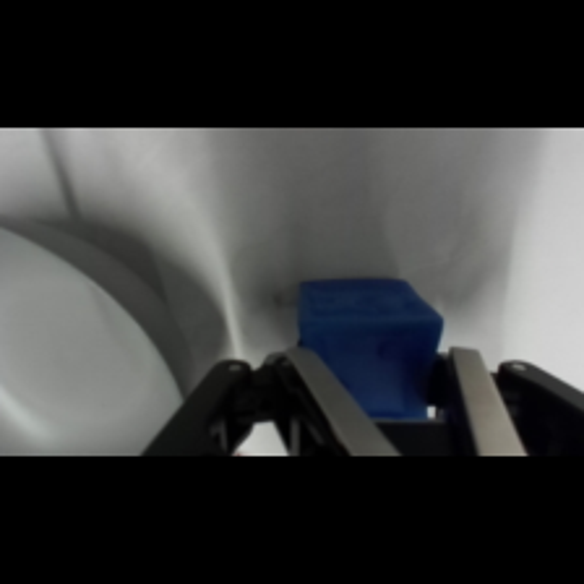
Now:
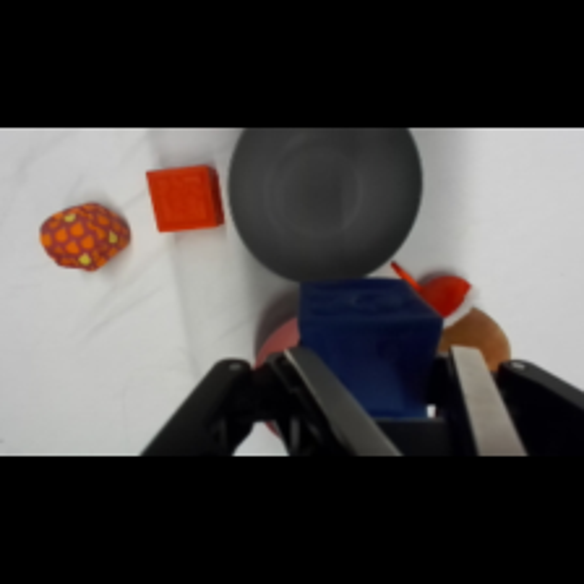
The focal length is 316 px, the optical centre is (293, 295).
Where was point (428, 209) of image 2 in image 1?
hidden
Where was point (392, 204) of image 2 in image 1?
hidden
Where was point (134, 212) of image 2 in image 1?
out of view
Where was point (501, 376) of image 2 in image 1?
on the gripper
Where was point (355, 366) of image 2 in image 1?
moved
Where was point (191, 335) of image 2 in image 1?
out of view
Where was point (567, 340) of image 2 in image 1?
out of view
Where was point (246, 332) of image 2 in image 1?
out of view
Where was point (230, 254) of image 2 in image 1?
out of view
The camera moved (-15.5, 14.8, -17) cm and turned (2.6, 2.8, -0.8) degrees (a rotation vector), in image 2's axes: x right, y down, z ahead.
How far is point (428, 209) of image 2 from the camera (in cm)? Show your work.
In image 1: hidden, so can't triangulate
Depth ≈ 34.2 cm
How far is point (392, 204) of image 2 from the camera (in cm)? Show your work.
In image 1: hidden, so can't triangulate
Depth ≈ 31.0 cm
